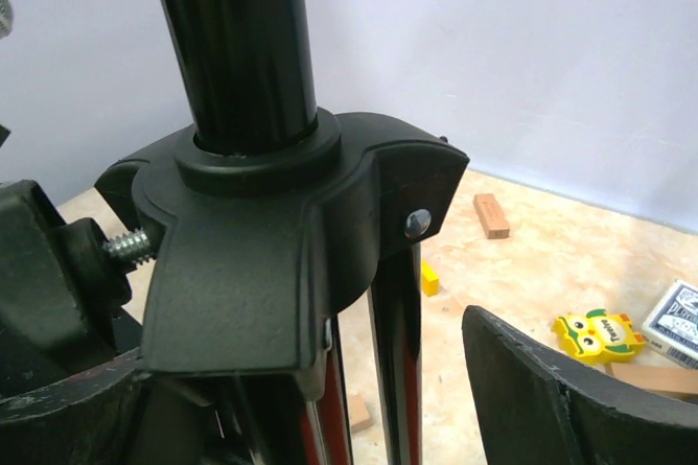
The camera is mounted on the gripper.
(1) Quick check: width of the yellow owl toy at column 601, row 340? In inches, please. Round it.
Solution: 3 in.
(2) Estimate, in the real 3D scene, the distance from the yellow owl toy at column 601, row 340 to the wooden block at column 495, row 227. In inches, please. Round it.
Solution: 7 in.
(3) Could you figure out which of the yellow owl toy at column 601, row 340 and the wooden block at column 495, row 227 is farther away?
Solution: The wooden block.
